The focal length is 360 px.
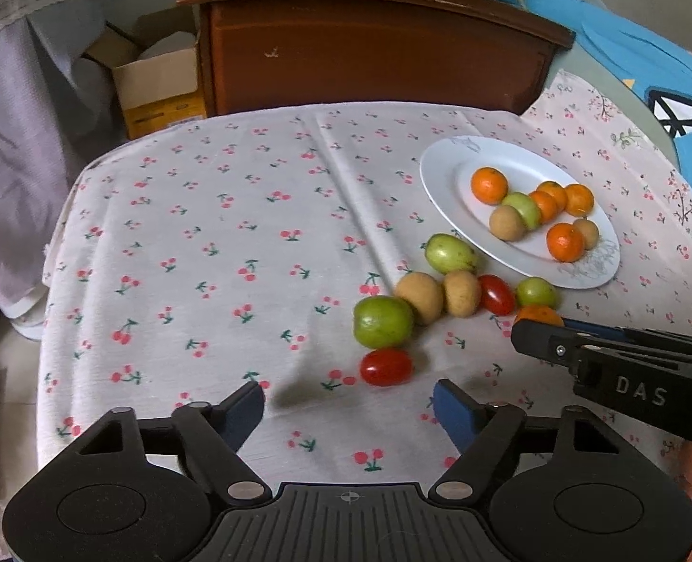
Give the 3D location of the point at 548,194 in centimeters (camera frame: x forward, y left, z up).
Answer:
(26.7, -17.5, 7.7)

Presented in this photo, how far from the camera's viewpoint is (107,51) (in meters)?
0.374

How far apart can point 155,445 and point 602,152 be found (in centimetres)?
50.7

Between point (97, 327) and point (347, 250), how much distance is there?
171 millimetres

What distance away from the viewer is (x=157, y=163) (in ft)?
0.956

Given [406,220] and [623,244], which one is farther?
[623,244]

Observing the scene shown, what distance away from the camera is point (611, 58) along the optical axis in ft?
0.941

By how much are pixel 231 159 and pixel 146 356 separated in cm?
19.7

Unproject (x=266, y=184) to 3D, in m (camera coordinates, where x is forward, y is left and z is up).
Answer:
(0.279, 0.065, 0.079)

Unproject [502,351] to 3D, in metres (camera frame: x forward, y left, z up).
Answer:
(0.197, -0.094, -0.042)

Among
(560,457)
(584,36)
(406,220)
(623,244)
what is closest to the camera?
(560,457)

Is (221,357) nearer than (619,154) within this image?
Yes

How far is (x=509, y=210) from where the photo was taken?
0.241 metres

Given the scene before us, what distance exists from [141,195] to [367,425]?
253 mm

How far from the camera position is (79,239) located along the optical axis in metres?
0.224

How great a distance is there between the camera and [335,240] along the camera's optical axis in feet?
0.796

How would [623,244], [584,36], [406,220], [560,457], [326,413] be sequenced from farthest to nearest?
[584,36]
[623,244]
[406,220]
[326,413]
[560,457]

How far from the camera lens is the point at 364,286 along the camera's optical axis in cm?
22.0

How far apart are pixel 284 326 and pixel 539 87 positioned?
1.646 ft

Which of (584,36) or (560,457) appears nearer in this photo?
(560,457)

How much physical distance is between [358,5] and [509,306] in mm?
328

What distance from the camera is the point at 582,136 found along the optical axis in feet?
1.201

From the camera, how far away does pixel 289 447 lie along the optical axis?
15.3cm
